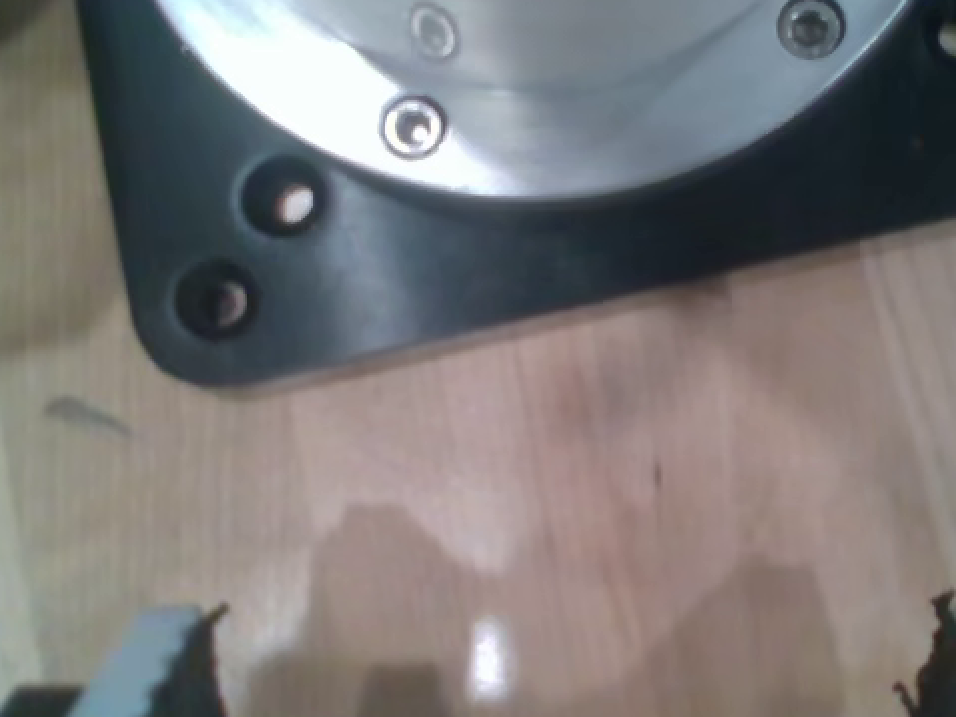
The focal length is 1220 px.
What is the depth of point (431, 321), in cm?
16.9
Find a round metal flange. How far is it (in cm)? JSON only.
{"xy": [618, 79], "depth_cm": 15.8}
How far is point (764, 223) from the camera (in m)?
0.17
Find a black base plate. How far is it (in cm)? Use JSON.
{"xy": [920, 139], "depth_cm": 16.5}
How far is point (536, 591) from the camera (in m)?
0.17
